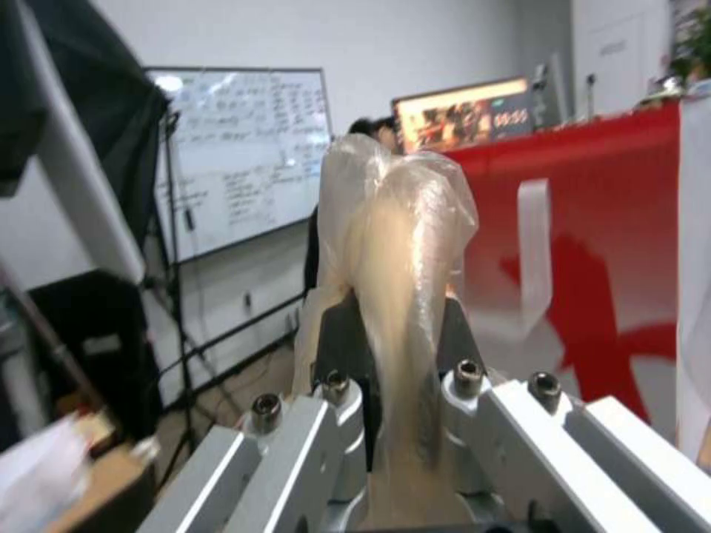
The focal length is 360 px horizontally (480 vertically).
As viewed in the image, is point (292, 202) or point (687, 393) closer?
point (687, 393)

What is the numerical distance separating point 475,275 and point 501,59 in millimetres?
5810

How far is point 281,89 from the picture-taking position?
2689 mm

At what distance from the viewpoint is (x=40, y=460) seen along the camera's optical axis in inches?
15.22

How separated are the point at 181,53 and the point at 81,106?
62.44 inches

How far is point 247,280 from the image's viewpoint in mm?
2747

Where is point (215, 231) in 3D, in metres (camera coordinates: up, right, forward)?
(0.205, -0.919, 2.371)

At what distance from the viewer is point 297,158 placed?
2815 millimetres

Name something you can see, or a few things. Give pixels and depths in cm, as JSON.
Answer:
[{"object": "lit screen", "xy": [464, 123], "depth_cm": 151.3}]

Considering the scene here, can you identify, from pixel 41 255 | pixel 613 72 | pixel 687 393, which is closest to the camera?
pixel 687 393

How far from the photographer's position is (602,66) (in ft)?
14.995

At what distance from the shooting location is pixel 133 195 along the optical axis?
39.15 inches

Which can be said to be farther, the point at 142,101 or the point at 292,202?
the point at 292,202

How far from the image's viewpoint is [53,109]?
807 mm

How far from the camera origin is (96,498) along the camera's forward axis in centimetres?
40.1

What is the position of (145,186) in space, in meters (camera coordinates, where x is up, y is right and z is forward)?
(0.189, -0.612, 1.042)

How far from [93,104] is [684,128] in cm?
113.3

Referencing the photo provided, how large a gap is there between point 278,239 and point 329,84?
1089mm
